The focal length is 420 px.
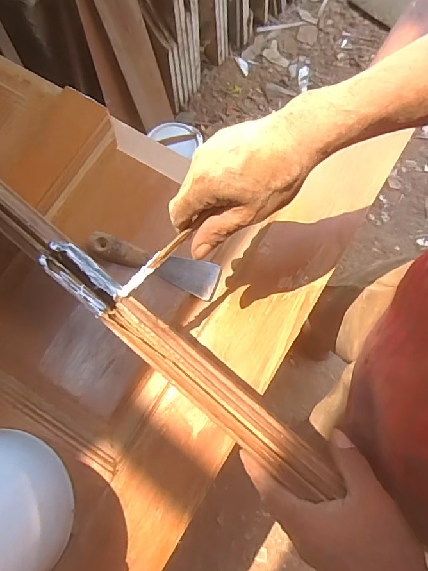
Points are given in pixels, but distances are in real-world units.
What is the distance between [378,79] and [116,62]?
3.451 ft

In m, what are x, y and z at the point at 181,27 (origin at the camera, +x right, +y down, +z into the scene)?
(-0.093, -0.729, 1.193)

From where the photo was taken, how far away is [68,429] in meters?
0.50

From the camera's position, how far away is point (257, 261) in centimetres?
52.8

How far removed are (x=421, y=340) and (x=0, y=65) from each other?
26.00 inches

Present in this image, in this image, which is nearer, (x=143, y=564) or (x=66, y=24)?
(x=143, y=564)

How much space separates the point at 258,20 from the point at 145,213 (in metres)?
1.42

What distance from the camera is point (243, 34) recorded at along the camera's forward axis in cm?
153.3

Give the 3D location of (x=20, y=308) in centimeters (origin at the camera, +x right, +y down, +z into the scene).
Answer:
(-24.9, 3.0, 54.0)

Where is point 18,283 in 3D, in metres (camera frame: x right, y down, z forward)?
(-0.252, -0.003, 0.544)

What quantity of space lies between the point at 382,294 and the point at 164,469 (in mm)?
364

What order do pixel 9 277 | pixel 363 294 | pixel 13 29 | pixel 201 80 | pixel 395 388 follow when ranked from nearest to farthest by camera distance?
pixel 395 388, pixel 9 277, pixel 363 294, pixel 13 29, pixel 201 80

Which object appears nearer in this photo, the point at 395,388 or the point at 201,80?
the point at 395,388

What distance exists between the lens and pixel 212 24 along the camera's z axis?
1357mm

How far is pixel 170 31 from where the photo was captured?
1181mm

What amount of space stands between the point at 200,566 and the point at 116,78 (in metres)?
1.40

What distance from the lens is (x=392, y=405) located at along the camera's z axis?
1.260 feet

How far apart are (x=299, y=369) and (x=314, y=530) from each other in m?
0.94

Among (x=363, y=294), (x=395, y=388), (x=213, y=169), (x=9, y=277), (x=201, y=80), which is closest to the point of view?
(x=213, y=169)

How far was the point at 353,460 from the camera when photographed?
0.35 m

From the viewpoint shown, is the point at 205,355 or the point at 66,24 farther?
the point at 66,24

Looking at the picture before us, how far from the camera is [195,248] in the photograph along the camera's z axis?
1.217 feet

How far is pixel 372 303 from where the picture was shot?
60.3 cm
